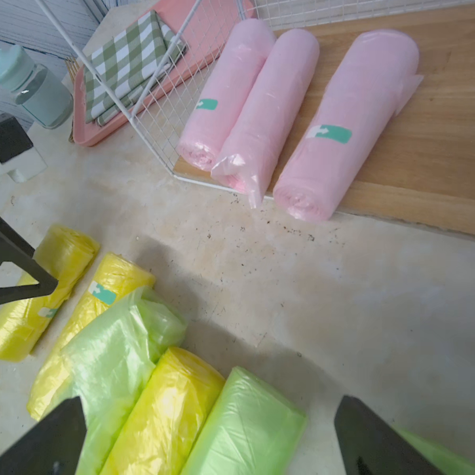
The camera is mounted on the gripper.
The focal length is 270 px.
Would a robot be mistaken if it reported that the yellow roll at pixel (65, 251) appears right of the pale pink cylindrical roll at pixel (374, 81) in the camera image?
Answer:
Yes.
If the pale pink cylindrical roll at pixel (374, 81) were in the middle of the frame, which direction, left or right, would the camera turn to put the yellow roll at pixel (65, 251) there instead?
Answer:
Left.
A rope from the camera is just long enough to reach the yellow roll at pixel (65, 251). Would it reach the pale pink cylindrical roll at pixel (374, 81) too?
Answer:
Yes.
